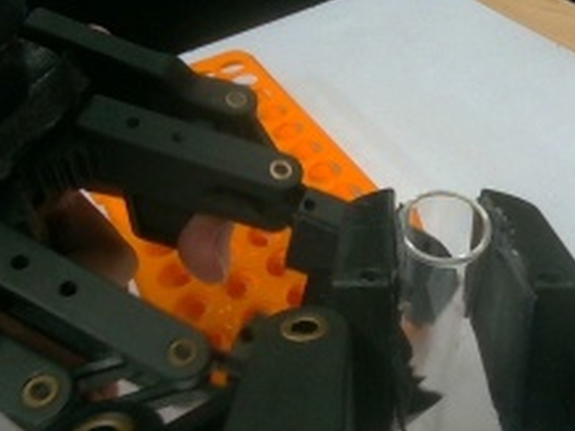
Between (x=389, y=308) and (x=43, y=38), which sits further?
(x=43, y=38)

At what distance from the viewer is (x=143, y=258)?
0.28 m

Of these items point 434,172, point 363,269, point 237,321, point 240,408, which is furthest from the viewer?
point 434,172

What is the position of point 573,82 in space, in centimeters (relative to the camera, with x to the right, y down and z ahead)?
(21.6, -10.1, 40.3)

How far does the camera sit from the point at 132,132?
0.13 metres

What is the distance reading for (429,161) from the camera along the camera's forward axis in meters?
0.37

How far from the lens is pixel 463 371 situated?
26.3cm

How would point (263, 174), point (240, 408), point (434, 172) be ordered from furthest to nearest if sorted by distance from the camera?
1. point (434, 172)
2. point (263, 174)
3. point (240, 408)

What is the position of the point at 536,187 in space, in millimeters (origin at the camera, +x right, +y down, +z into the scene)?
(155, -17, 336)

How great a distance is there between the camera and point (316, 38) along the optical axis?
510 millimetres

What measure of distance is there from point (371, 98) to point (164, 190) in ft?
1.01

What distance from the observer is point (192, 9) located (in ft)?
3.49

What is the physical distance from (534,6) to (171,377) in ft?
1.80

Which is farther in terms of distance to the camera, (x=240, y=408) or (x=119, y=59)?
(x=119, y=59)

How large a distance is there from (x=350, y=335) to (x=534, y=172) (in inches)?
12.44

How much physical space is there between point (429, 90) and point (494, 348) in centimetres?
37.2

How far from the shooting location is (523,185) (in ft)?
1.11

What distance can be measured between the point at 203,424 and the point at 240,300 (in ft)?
0.62

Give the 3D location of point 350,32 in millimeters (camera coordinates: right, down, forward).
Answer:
(57, -164, 509)

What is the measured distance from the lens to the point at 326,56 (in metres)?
0.49

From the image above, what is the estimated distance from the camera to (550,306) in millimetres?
68
